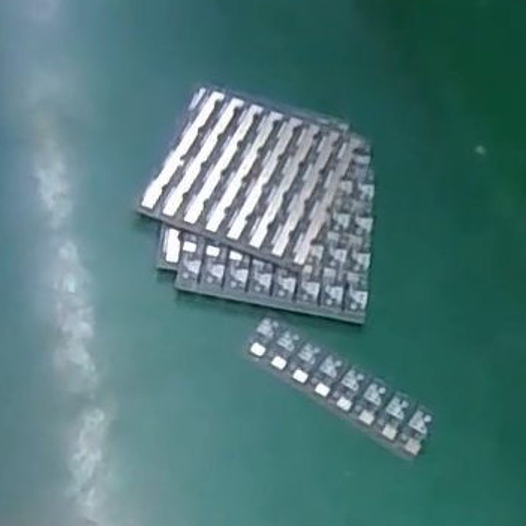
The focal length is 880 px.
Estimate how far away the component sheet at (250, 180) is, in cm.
48.8
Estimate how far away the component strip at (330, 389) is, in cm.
42.3
